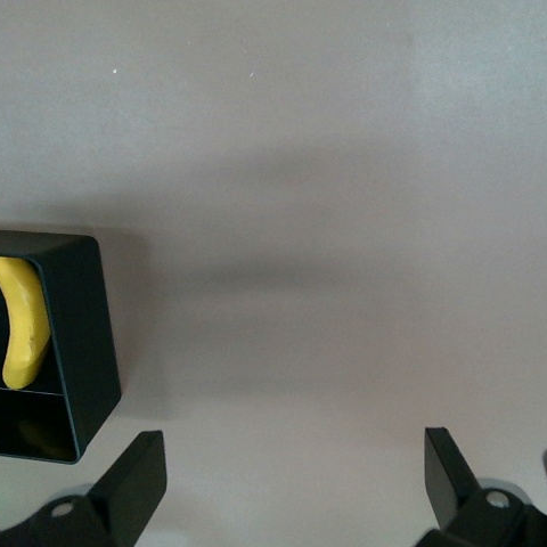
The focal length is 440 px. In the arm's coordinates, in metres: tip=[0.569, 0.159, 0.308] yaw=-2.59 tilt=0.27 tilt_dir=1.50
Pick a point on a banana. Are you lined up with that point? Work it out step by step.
Banana: at (18, 282)
Spot straight below the gripper: (358, 235)
Gap right in the picture ~ -0.360 m
Gap up in the picture ~ -0.049 m
Picture right, in the arm's axes = (cos(yaw), sin(yaw)) = (cos(-2.59), sin(-2.59)) = (-0.852, -0.524)
Picture up, in the arm's axes = (-sin(yaw), cos(yaw)) = (0.524, -0.852)
Move = gap right * picture right + gap up * picture up = -0.360 * (-0.852, -0.524) + (-0.049) * (0.524, -0.852) = (0.281, 0.230) m
Goal = tip + move = (0.569, 0.159) + (0.281, 0.230) = (0.850, 0.389) m
Length of the move = sqrt(0.281**2 + 0.230**2) = 0.363 m
Lined up (within 0.02 m)? 0.363 >= 0.02, so no
